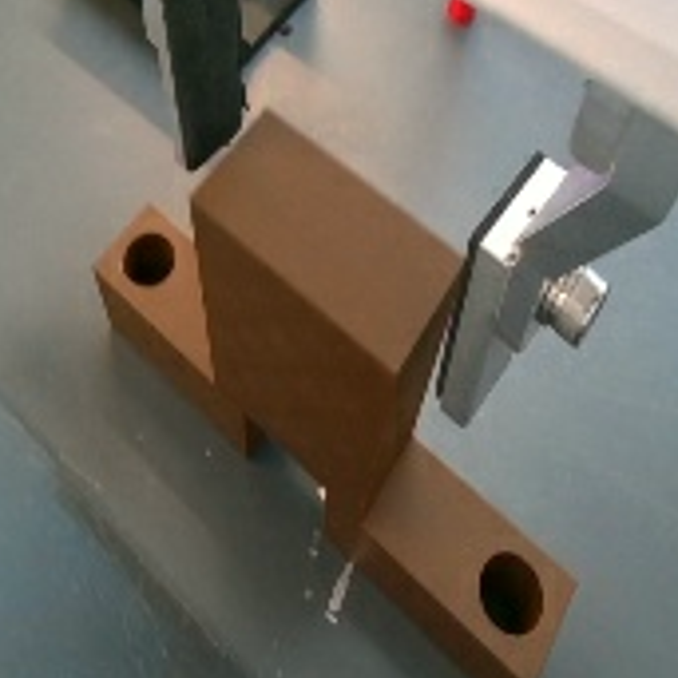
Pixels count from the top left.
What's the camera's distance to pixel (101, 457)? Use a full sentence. Looking through the camera, pixel (101, 457) is about 22 centimeters away.
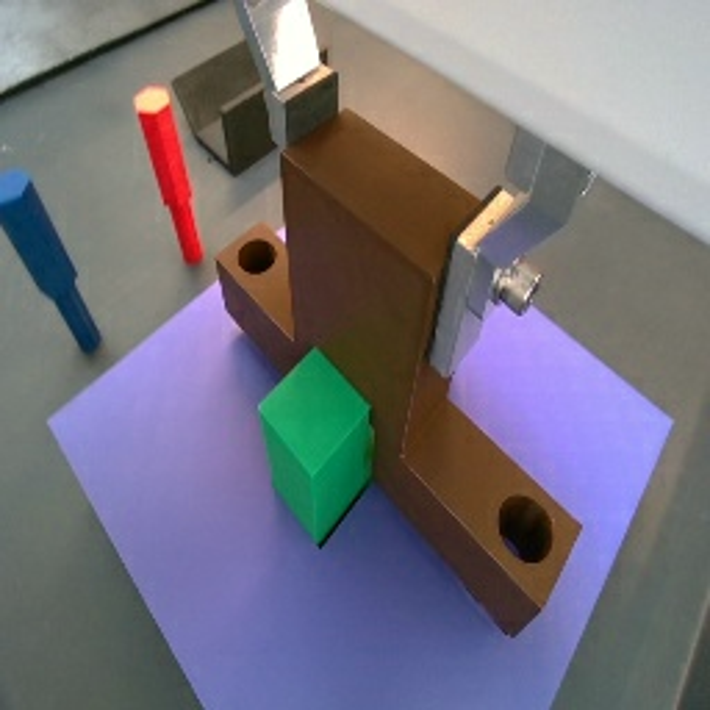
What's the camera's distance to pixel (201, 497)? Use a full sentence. Looking through the camera, pixel (201, 497) is about 20 centimeters away.
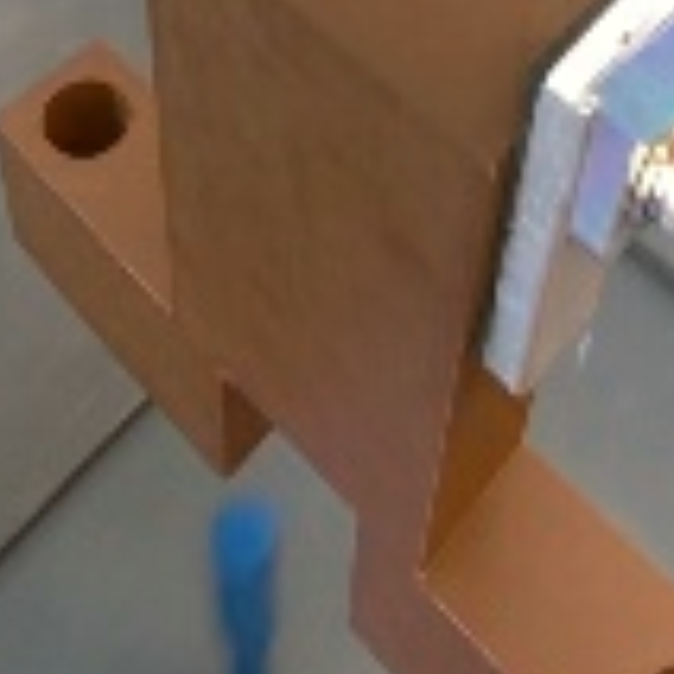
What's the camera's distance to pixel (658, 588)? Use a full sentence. Looking through the camera, pixel (658, 588) is about 18 centimeters away.
